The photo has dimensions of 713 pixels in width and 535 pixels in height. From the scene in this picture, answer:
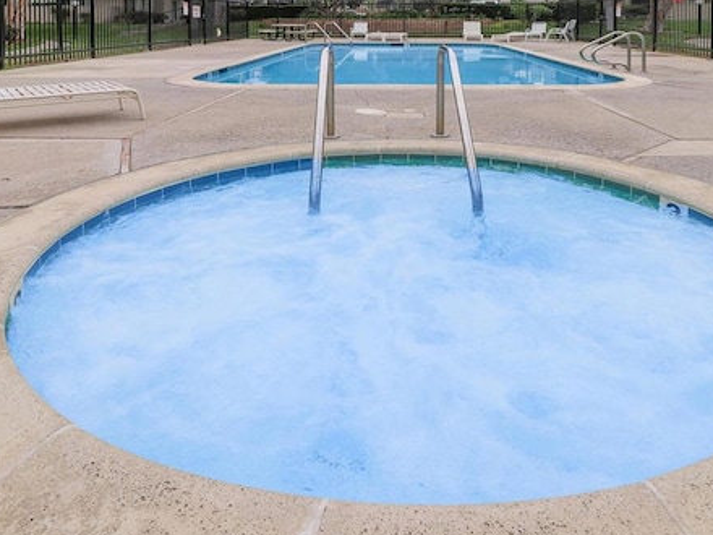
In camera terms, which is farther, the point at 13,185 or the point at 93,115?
the point at 93,115

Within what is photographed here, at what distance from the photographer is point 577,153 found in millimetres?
5386

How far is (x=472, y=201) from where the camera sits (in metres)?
4.65

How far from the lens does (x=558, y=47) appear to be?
21.2m

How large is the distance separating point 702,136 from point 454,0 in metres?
30.1

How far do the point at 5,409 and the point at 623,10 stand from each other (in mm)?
25877

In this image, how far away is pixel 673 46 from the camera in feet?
62.1

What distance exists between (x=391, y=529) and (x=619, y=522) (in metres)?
0.48

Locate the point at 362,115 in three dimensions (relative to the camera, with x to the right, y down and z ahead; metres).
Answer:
(0.06, -1.55, 7.35)

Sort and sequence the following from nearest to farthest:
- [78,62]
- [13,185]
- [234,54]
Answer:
1. [13,185]
2. [78,62]
3. [234,54]

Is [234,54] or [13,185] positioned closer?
[13,185]

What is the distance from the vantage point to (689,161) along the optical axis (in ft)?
16.6

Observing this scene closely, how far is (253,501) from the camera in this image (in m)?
1.60

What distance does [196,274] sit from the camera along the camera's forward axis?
155 inches

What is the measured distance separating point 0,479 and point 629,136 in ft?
18.5

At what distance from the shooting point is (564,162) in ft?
16.4

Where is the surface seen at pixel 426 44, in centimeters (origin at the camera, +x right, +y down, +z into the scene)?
(245, -773, 2476)

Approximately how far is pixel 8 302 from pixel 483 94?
7.87 m

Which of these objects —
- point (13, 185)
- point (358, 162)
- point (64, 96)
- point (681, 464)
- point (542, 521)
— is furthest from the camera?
point (64, 96)

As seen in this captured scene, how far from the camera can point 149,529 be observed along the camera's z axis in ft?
4.96

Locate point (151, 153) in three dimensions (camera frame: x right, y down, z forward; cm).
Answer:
(-152, -85, 546)

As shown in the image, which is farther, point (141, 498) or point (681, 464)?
point (681, 464)

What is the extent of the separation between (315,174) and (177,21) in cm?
2343
